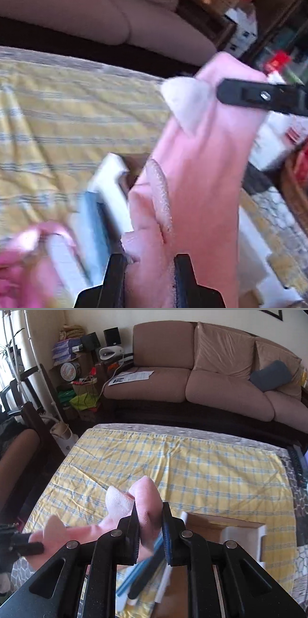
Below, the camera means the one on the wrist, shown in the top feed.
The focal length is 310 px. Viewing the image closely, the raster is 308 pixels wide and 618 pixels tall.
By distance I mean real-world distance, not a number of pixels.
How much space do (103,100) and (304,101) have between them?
416mm

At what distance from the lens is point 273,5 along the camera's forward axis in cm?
220.7

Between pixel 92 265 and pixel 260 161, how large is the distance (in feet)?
1.691

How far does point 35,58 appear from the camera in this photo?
50.3 cm

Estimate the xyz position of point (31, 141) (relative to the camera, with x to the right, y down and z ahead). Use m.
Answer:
(-0.147, -0.017, 0.356)

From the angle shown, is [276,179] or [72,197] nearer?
[72,197]

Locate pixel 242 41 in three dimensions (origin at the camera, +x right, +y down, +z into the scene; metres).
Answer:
(0.642, -0.829, 2.113)

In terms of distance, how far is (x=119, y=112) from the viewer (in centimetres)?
52.1

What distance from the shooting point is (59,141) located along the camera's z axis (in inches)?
15.29

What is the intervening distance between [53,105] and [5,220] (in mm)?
212

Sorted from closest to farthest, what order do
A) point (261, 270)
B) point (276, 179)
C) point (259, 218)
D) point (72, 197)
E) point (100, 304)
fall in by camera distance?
point (100, 304) < point (72, 197) < point (261, 270) < point (259, 218) < point (276, 179)

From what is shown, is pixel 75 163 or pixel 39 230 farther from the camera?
pixel 75 163

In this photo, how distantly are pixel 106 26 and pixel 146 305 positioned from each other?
1.096m

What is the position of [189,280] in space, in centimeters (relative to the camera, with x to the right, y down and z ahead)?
(1.2, 4.1, 9.6)

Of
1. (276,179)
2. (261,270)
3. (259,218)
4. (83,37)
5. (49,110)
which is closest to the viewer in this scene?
(261,270)

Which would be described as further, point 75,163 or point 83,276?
point 75,163

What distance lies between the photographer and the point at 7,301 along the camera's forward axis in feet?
0.661

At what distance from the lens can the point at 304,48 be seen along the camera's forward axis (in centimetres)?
280.0

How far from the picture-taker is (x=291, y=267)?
490mm

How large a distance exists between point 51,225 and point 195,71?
1.374 meters

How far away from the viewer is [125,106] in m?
0.546

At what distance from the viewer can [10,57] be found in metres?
0.462

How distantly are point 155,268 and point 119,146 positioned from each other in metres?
0.348
